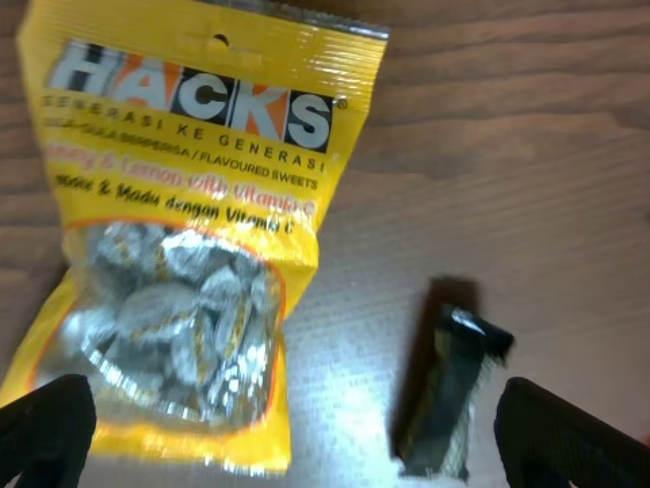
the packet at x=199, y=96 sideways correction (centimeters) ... left 3
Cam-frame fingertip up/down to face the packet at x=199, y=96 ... up
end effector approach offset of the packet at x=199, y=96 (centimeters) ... 7
